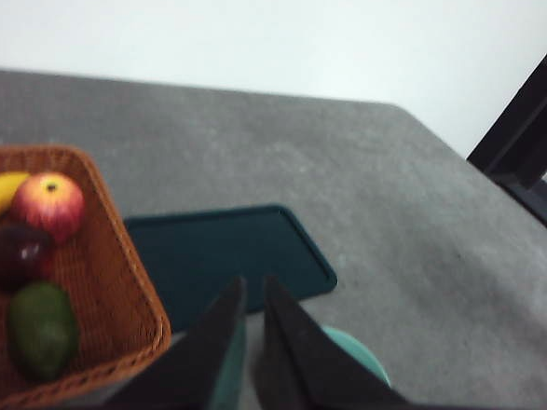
* **end effector lateral offset to the brown wicker basket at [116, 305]:** 13.4 cm to the left
* **fingertip advance needed to reach the brown wicker basket:** 23.6 cm
* **gripper advance to level with the dark green tray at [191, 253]:** 36.0 cm
* **vertical error from the gripper's centerline to the brown wicker basket, wrist view:** 17.8 cm down
* **the dark green tray L/R of the jaws:** left
